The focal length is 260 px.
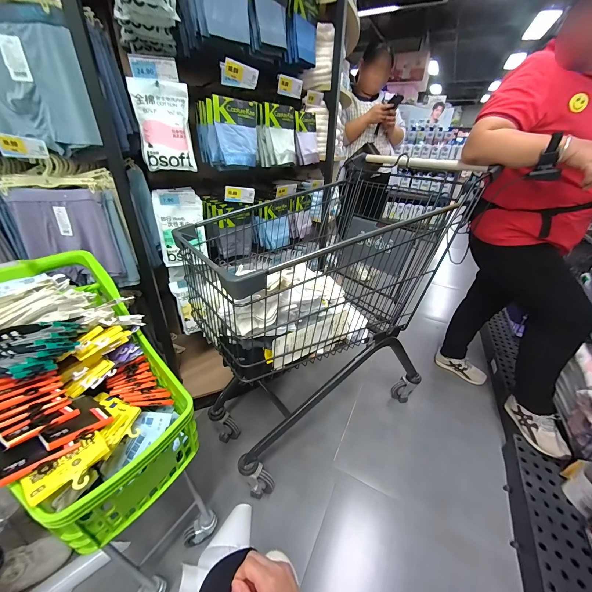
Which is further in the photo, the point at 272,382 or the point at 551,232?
the point at 272,382

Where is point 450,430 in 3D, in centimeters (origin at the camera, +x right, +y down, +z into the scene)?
(71.8, 62.2, 120.5)

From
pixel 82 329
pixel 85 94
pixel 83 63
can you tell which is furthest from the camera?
pixel 85 94

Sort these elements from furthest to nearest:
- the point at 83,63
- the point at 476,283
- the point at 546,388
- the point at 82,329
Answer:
1. the point at 476,283
2. the point at 546,388
3. the point at 83,63
4. the point at 82,329

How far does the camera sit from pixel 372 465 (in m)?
0.943

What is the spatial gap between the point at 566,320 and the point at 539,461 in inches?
20.15

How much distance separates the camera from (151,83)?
69.0 cm

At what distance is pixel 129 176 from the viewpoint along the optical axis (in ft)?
2.773

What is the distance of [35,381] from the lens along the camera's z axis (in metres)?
0.414

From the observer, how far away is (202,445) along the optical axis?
3.356ft

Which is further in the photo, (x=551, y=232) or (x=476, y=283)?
(x=476, y=283)

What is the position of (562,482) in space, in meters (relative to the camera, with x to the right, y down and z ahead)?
(0.886, 0.617, 0.863)

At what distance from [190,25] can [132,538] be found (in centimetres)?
154.3

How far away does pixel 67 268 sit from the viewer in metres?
0.809

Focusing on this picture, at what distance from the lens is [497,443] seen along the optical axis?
1080 millimetres

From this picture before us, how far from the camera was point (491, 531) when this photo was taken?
747 millimetres

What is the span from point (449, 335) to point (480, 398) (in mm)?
327

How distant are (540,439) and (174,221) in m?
1.506

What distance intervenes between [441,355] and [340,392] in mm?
623

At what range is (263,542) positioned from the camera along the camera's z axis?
75.2 cm

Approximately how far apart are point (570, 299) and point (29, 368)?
58.14 inches

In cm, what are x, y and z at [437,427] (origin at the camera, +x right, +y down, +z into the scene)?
(67.5, 62.6, 123.5)

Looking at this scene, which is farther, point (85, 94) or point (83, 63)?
point (85, 94)
